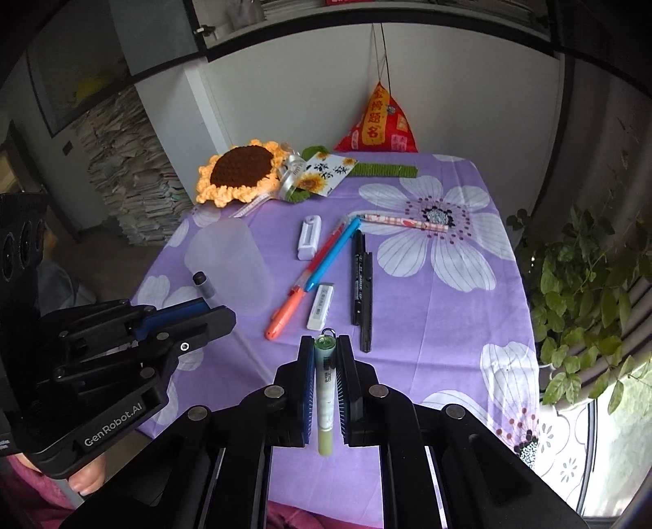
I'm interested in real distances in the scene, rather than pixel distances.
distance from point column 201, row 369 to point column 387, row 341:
8.3 inches.
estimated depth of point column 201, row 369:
10.0 inches.
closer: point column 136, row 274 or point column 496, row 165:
Point column 496, row 165.
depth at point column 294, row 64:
19.2 inches.
